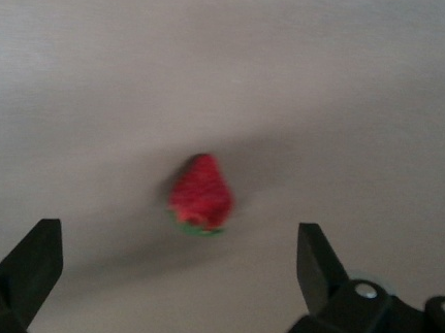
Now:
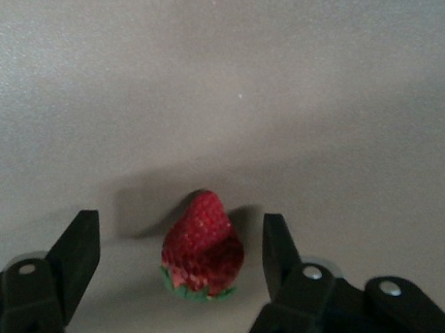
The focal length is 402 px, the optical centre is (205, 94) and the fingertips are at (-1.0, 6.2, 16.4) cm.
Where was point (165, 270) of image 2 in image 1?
[170, 211]
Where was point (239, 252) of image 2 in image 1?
[231, 196]
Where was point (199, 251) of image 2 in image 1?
[200, 197]
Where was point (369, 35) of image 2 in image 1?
[336, 39]
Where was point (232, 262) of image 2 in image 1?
[228, 204]
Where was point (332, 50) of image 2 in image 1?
[308, 49]
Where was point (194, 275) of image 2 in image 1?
[196, 215]
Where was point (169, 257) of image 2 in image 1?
[174, 201]
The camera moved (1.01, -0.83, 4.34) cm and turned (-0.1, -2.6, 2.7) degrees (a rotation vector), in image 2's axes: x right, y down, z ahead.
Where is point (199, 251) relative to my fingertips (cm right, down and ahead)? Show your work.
Same point in image 1: (200, 197)
Lens distortion: small
Corrected for the turn = (200, 197) rotated by (0.1, 2.6, -2.7) degrees = (223, 196)
Parallax in y = 196 - 251 = -55 px
Pixels from centre = 196 - 94 = 102 px
Depth = (focal length · move down - pixels from centre · move ahead) / parallax = (402 · (-0.83) - 102 · 4.34) / (-55) = (-333.66 - 442.68) / (-55) = -776.34 / (-55) = 14.1 cm
Right of the camera = (x - centre x) · depth / focal length = (199 - 205) · 14.1 / 402 = -0.2 cm
Down from the camera = (y - centre y) · depth / focal length = (251 - 94) · 14.1 / 402 = 5.5 cm
Offset = (right, down, depth) - fingertips = (-0.2, 5.5, 14.1) - (-1.0, 6.2, 16.4) = (0.8, -0.7, -2.3) cm
Would closing now pinch that exact spot? yes
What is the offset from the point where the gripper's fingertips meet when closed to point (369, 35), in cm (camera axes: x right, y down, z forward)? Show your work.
Same point in image 1: (336, 39)
Lens distortion: small
Corrected for the turn = (336, 39) rotated by (0.1, 2.6, -2.7) degrees = (354, 31)
Parallax in x = 354 - 369 = -15 px
Pixels from centre = 354 - 205 = 149 px
Depth = (focal length · move right - pixels from centre · move ahead) / parallax = (402 · 1.01 - 149 · 4.34) / (-15) = (406.02 - 646.66) / (-15) = -240.64 / (-15) = 16.0 cm
Right of the camera = (x - centre x) · depth / focal length = (369 - 205) · 16.0 / 402 = 6.5 cm
Down from the camera = (y - centre y) · depth / focal length = (35 - 94) · 16.0 / 402 = -2.3 cm
Offset = (right, down, depth) - fingertips = (6.5, -2.3, 16.0) - (-1.0, 6.2, 16.4) = (7.5, -8.5, -0.4) cm
Would closing now pinch that exact spot? no
